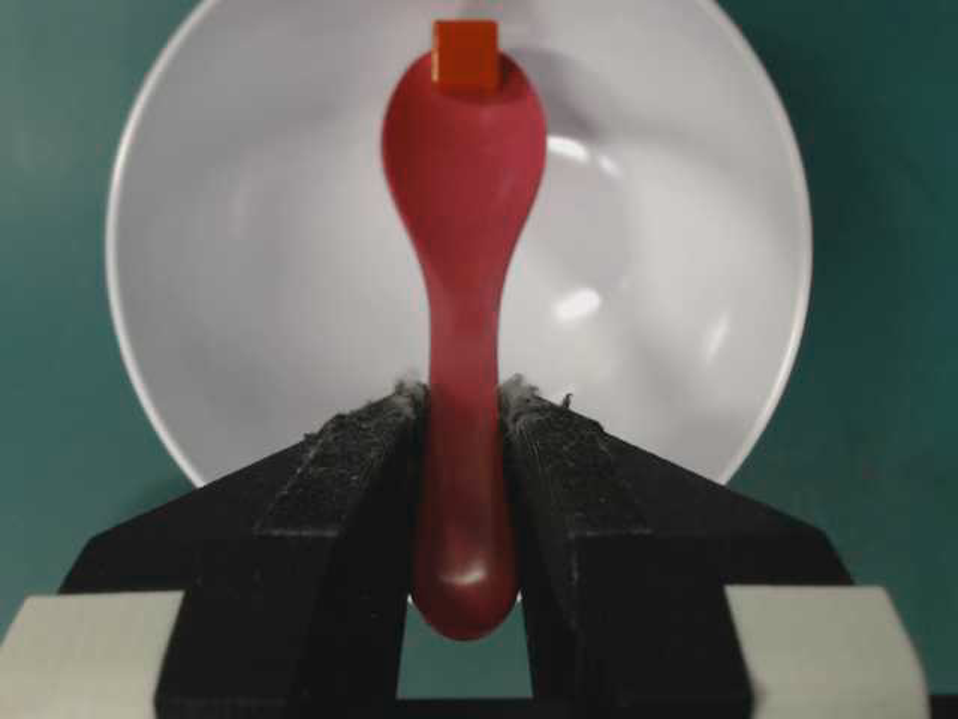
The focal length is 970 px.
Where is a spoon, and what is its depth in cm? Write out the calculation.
Pixel: (464, 153)
Edge pixels: (464, 92), (464, 638)
Size in pixels = 638 - 92 = 546 px
True size: about 9.2 cm
Distance from the camera = focal length * true size / size in pixels = 970 * 9.2 / 546 = 16.3 cm
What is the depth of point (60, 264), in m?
0.283
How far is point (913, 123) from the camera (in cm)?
26.7
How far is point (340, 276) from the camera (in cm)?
26.4
